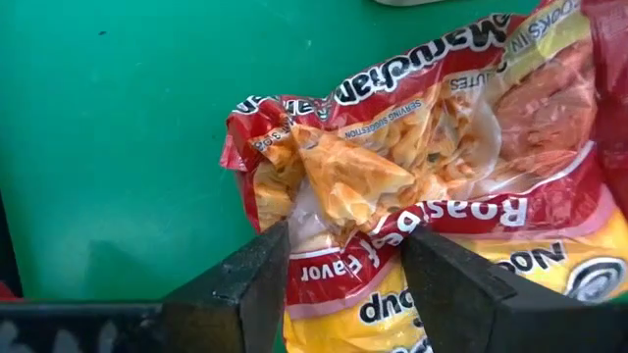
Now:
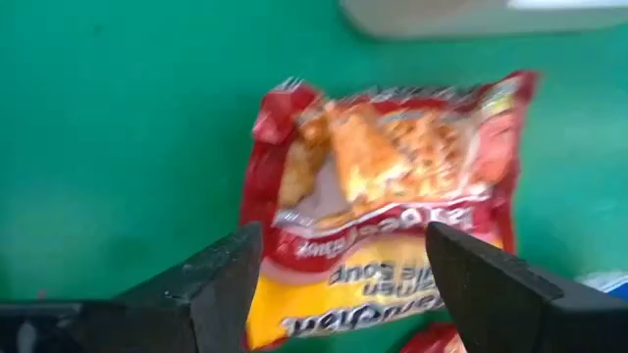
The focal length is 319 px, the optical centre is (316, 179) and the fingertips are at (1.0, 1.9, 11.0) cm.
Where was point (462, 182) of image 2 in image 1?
[487, 171]
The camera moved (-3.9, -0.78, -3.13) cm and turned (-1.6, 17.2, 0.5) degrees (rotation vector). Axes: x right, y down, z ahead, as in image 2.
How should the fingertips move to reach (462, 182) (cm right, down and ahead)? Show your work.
In image 1: (487, 171)
Lens distortion: small
Corrected for the turn = (487, 171) rotated by (1.6, -17.2, -0.5) degrees = (378, 162)
Disparity in x = 378 - 462 = -84 px
Pixels from centre = 378 - 316 = 62 px
Depth = (focal length · move right - pixels from centre · move ahead) / disparity = (319 · (-3.9) - 62 · (-3.13)) / (-84) = (-1244.1 - (-194.06)) / (-84) = -1050.04 / (-84) = 12.5 cm
Right of the camera = (x - centre x) · depth / focal length = (462 - 316) · 12.5 / 319 = 5.7 cm
Down from the camera = (y - centre y) · depth / focal length = (182 - 179) · 12.5 / 319 = 0.1 cm
From the fingertips = (right, down, depth) - fingertips = (5.7, 0.1, 12.5) - (1.0, 1.9, 11.0) = (4.7, -1.8, 1.5) cm
Between the fingers? no
